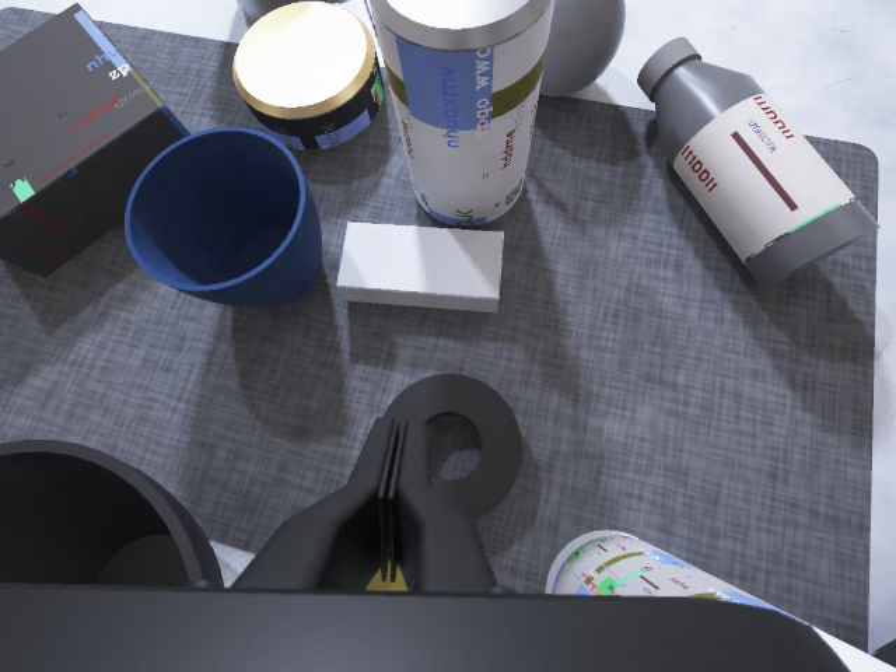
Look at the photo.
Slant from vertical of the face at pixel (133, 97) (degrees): 90
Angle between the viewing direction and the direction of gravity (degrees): 16
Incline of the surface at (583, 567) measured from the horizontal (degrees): 90
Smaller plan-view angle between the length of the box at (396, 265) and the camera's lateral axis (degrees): 6
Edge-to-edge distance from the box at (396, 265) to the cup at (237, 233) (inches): 0.4
